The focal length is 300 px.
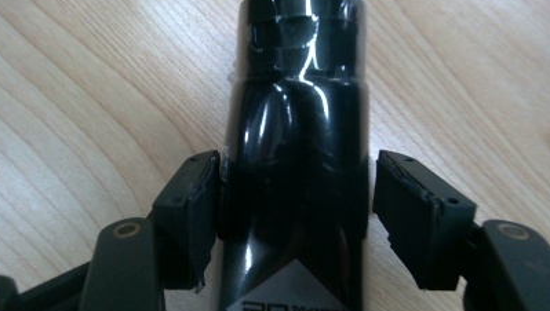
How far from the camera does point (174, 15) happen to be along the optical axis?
0.356ft

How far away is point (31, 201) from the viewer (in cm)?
10.4

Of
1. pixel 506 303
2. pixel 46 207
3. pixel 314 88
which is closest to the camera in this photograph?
pixel 506 303

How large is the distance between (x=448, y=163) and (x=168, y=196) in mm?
99

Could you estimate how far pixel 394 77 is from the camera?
11.2 centimetres

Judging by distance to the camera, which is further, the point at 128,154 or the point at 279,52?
the point at 128,154

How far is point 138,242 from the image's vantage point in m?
0.061

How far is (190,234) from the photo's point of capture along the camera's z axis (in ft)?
0.226

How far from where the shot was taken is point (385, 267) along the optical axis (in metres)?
0.110

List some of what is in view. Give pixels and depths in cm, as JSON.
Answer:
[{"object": "bottle", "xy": [294, 161], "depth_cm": 7.6}]

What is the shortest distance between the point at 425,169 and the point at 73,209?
0.115 metres

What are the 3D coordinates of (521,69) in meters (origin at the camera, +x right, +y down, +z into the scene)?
(0.094, -0.033, 0.114)

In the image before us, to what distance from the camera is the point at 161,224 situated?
2.64 inches

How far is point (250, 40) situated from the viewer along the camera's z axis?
0.079 metres

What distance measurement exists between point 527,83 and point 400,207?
0.269ft

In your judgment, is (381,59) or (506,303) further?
(381,59)

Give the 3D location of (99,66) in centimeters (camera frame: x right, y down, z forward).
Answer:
(-6.3, -3.2, 10.7)

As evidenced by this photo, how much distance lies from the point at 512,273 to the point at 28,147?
0.464 feet
